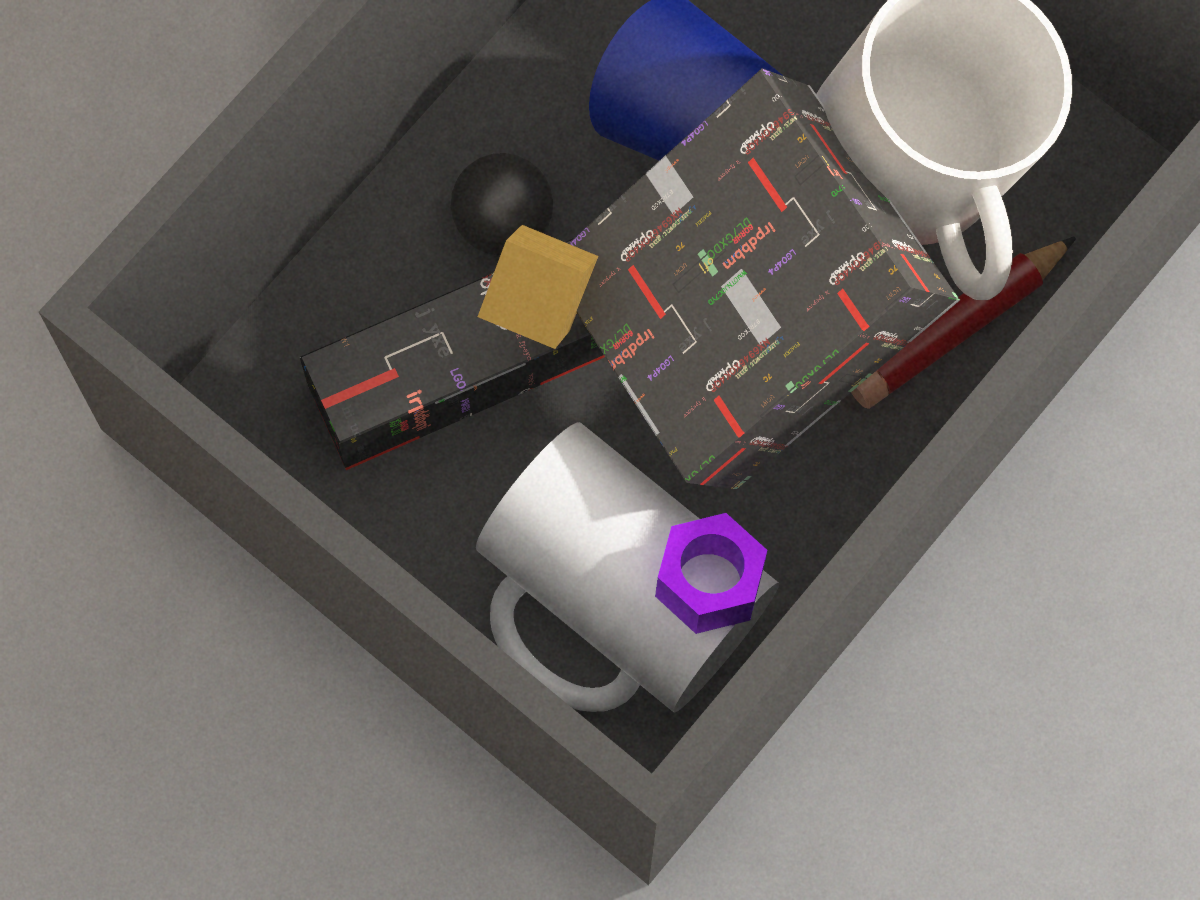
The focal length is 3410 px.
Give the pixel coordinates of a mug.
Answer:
(953,115)

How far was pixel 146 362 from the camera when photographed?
4.167 ft

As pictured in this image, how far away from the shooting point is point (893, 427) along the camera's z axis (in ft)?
4.717

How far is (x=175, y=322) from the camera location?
137.9 cm

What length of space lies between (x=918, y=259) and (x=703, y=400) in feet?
0.325

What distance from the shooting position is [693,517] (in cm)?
136.6

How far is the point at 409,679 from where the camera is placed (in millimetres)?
1393

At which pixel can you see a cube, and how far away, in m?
(537, 286), 1.324 m

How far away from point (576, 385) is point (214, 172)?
0.710 ft

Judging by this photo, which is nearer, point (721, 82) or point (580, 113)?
point (721, 82)

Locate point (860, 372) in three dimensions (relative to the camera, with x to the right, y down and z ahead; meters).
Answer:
(0.101, -0.030, 1.325)

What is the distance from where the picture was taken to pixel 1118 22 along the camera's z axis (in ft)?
4.590

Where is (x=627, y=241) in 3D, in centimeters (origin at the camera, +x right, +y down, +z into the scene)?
(1.1, -8.2, 134.4)

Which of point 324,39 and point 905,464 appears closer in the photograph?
point 324,39

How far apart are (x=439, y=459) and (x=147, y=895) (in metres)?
0.217

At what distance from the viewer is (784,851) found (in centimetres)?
139.5

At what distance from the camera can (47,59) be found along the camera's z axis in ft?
4.861

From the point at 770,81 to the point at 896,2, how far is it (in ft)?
0.187

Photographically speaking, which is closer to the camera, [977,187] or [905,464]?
[977,187]
